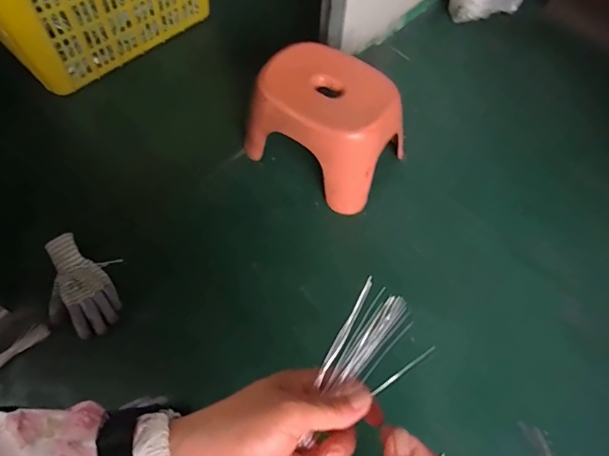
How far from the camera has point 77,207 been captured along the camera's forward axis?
1.23 metres

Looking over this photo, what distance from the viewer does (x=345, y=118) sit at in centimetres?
84.8

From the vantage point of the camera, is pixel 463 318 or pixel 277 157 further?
pixel 277 157

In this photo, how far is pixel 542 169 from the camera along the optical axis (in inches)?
35.63

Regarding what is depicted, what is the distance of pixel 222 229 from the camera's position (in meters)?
0.93

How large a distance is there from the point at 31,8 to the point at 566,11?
1275 millimetres

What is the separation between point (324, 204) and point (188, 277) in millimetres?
311

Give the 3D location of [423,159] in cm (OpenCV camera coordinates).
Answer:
(25.6, -14.6, 96.3)

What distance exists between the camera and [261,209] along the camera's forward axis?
3.113 ft

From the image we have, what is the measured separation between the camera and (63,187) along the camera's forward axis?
1.21 metres

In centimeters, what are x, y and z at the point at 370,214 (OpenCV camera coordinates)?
(13.7, -2.8, 92.6)

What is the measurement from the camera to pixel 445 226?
3.003ft

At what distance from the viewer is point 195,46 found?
1166 millimetres

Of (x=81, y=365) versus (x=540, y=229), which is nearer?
(x=81, y=365)

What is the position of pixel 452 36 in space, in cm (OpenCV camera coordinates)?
(38.3, -49.6, 116.1)

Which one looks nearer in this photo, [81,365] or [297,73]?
[81,365]

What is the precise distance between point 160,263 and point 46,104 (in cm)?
53.5

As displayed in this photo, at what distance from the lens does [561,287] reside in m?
0.83

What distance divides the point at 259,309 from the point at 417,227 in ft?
1.17

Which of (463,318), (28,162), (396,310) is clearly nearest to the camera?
(396,310)

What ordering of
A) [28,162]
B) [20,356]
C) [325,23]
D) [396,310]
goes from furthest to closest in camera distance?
1. [28,162]
2. [325,23]
3. [20,356]
4. [396,310]

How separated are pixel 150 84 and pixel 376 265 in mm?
760

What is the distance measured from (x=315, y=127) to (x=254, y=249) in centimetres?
28.1
